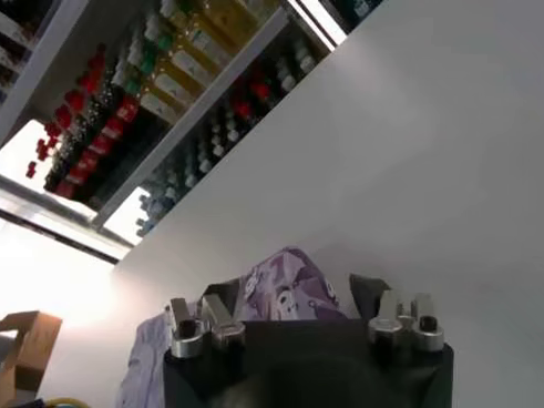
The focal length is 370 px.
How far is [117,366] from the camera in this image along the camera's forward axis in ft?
1.493

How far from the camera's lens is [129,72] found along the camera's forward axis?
0.972m

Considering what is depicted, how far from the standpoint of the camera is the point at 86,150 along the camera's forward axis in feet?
3.563

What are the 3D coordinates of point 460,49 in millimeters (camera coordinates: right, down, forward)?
(147, -120, 279)

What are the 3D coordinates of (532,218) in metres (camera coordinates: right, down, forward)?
(0.136, 0.008, 0.185)

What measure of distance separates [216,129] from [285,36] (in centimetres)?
35.5

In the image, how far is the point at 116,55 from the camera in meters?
1.131

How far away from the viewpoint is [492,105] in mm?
235

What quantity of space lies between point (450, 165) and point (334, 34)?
2.253 feet

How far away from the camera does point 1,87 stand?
0.968 metres

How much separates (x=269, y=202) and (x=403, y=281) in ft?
0.593

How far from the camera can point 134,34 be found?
101.8cm

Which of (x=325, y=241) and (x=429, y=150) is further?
(x=325, y=241)

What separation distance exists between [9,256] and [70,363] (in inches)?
81.40

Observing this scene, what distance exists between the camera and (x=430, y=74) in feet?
0.952

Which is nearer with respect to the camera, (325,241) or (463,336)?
(463,336)

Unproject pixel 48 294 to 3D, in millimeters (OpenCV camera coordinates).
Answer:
(-1499, 606, 2498)

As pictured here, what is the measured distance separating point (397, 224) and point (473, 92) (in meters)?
0.107

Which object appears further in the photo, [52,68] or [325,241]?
[52,68]

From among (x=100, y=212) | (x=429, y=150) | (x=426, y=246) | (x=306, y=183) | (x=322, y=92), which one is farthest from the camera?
(x=100, y=212)

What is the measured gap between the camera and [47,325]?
2.333m

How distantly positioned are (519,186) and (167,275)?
39.3 centimetres

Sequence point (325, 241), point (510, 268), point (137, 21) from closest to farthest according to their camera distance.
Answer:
point (510, 268)
point (325, 241)
point (137, 21)
